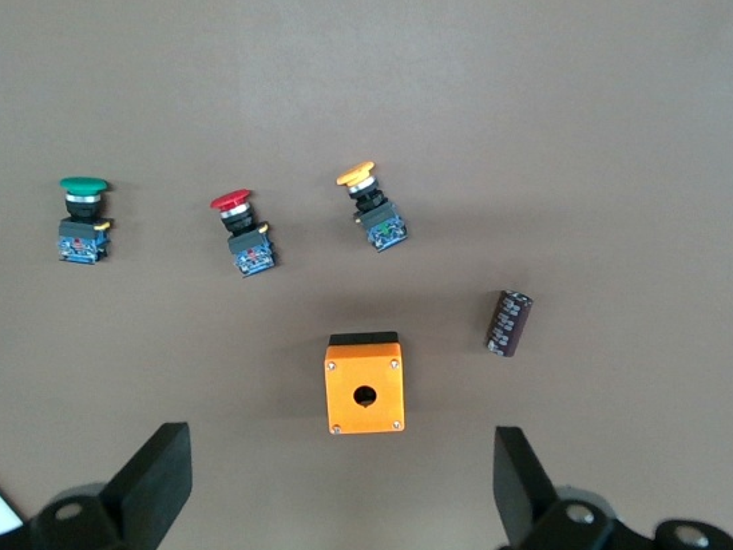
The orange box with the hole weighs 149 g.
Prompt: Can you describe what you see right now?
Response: Three push buttons with green, red and yellow caps, an orange box with a hole in it and a dark cylindrical component lie on a plain grey surface between your black gripper fingers.

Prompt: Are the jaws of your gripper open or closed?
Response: Open

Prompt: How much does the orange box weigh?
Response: 149 g

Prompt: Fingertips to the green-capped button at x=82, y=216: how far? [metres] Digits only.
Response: 0.431

